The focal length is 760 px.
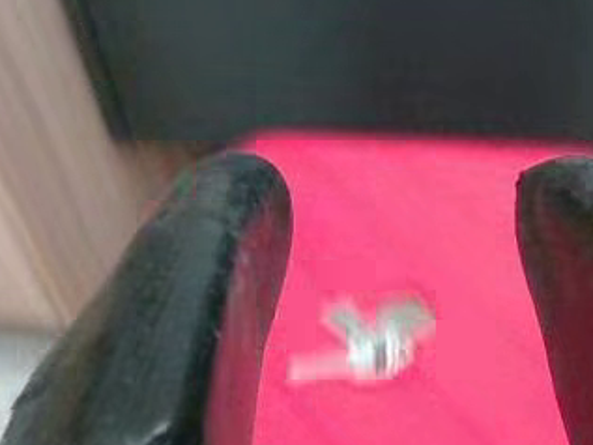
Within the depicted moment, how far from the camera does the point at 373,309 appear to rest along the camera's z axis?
0.34 m

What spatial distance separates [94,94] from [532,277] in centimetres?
73.1

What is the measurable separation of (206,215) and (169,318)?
15 mm

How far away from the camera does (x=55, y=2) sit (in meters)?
0.71

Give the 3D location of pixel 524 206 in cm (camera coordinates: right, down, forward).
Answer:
(3.0, -0.2, 9.7)

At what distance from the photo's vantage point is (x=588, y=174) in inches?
3.24

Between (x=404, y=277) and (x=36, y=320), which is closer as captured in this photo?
(x=404, y=277)

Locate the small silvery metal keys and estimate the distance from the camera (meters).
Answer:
(371, 339), 0.324 meters

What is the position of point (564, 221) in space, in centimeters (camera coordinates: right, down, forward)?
(2.9, 0.0, 8.1)

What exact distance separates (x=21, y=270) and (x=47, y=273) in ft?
0.10

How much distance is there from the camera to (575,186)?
3.19 inches

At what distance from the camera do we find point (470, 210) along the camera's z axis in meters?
0.38

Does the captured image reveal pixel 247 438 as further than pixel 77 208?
No

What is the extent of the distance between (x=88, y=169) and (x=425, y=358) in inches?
21.88

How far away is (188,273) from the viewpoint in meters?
0.07

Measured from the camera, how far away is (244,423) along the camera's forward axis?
0.233 feet

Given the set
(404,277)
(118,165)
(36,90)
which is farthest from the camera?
(118,165)

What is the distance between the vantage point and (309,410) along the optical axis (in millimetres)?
301
